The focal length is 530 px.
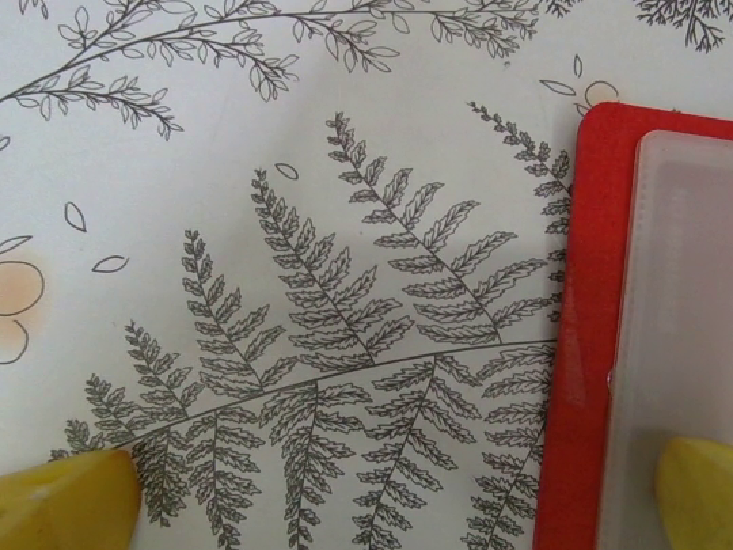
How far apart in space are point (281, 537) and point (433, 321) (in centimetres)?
4.9

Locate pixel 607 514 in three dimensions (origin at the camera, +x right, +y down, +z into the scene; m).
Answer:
(0.044, 0.044, 0.094)

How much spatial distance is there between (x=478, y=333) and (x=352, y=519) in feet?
0.137

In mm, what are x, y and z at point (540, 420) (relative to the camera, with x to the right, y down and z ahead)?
(33, 28, 99)

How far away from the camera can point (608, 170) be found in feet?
0.335

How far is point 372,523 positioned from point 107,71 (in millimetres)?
105

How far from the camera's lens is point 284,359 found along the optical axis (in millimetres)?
101

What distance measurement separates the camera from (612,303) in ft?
0.329

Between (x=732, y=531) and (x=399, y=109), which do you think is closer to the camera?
(x=732, y=531)

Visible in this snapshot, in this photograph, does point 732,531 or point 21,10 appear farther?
point 21,10

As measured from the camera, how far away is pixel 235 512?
0.097 m

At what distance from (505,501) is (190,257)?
0.250 ft

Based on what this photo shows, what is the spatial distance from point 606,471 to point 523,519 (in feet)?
0.058

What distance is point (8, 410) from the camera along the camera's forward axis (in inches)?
3.95

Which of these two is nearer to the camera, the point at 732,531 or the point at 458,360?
the point at 732,531

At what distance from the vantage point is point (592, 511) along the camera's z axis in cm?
9.4

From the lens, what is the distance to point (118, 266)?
0.344 ft

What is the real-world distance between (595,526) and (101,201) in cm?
11.3

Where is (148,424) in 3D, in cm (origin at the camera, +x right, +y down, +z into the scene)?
(-4.1, 2.8, 10.0)

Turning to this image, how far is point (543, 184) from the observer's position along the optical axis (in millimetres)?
107

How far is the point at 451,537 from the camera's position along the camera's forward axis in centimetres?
9.6
